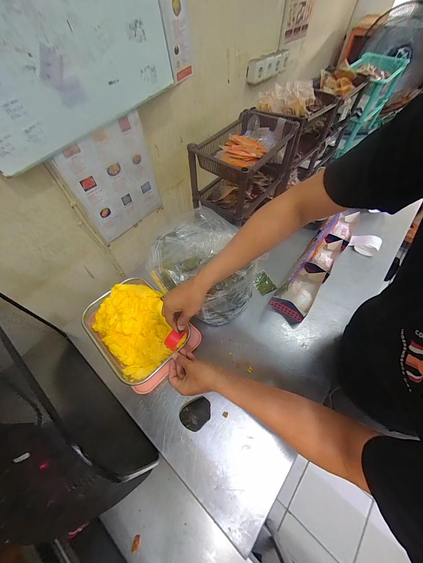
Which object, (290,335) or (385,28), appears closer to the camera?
(290,335)

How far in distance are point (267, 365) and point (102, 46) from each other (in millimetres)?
912

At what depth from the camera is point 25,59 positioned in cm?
42.5

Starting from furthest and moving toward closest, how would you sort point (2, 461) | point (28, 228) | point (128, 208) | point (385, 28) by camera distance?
1. point (385, 28)
2. point (128, 208)
3. point (28, 228)
4. point (2, 461)

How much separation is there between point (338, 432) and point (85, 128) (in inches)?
34.71

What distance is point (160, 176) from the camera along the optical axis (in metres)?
0.937

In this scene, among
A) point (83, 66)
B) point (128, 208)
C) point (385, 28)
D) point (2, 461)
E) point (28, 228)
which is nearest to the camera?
point (2, 461)

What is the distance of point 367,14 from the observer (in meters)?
1.431

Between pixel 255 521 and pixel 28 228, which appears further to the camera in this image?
pixel 28 228

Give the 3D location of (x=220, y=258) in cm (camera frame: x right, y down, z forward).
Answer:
(2.0, -4.7, 43.3)

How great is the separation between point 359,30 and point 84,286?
2.199 meters

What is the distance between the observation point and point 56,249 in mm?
741

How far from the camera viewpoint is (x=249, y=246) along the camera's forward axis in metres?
0.420

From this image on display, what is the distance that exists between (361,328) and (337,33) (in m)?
2.031

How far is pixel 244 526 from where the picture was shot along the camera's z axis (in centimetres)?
40.3

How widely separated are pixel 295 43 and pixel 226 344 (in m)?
1.619

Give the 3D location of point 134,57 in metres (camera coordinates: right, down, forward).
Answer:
(-0.211, -0.617, 0.568)

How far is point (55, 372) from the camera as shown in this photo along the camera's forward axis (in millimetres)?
582

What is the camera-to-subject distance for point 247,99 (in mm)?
1072

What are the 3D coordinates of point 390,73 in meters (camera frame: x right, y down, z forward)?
(0.774, -0.904, 0.895)

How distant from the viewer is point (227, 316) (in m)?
0.600

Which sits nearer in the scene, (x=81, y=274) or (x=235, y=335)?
(x=235, y=335)

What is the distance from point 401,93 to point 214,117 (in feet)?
4.256
